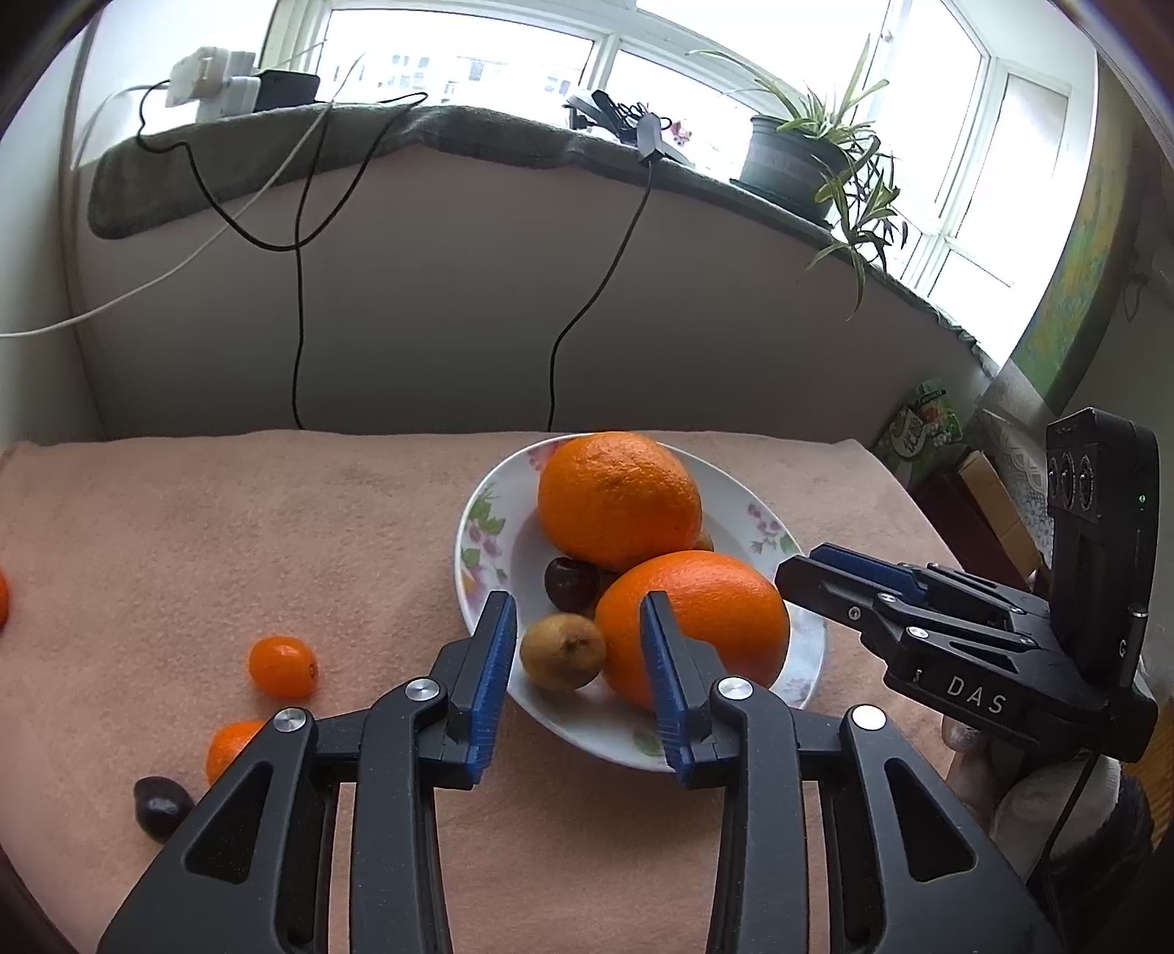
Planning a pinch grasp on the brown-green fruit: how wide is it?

about 0.028 metres

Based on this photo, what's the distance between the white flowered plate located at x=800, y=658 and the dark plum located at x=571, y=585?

about 0.112 metres

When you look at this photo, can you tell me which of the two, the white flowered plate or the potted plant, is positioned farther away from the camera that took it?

the potted plant

